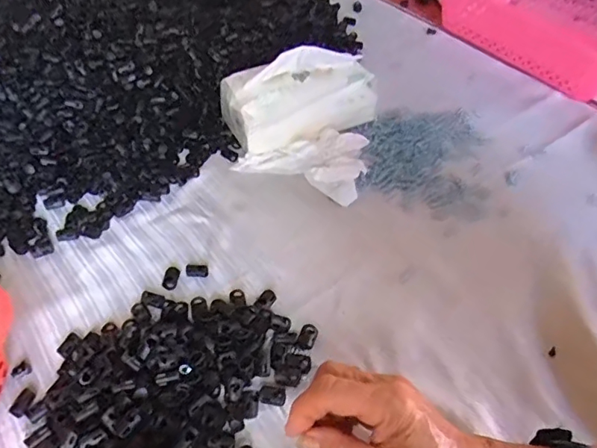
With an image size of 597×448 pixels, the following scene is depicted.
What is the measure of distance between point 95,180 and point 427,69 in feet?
1.55

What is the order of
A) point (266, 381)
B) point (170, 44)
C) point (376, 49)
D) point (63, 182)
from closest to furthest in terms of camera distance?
point (266, 381) → point (63, 182) → point (170, 44) → point (376, 49)

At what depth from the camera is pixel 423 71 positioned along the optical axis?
0.73m

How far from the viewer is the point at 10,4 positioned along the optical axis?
58.4 centimetres

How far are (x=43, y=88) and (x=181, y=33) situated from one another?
169mm

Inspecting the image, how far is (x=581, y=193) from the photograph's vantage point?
556 millimetres

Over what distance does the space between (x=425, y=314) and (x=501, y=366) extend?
72mm

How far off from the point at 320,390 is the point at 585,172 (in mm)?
435

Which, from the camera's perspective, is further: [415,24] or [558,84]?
[415,24]

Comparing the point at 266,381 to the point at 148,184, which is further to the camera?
the point at 148,184

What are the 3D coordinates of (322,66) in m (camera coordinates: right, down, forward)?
(0.026, -0.173, 0.557)

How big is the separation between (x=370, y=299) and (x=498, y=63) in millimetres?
447

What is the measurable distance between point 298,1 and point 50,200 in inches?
17.62

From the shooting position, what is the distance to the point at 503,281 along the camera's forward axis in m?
0.47

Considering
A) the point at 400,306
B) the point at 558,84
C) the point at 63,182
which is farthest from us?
the point at 558,84

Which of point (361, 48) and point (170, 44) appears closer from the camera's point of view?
point (170, 44)

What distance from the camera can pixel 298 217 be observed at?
508mm

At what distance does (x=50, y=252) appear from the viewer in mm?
486

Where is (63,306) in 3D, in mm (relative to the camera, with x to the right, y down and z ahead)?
(-208, 73, 449)

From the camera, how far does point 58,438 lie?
36.6 cm

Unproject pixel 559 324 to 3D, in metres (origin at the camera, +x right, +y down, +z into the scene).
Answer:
(0.226, 0.087, 0.439)

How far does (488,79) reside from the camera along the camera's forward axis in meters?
0.70

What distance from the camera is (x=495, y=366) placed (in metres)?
0.42
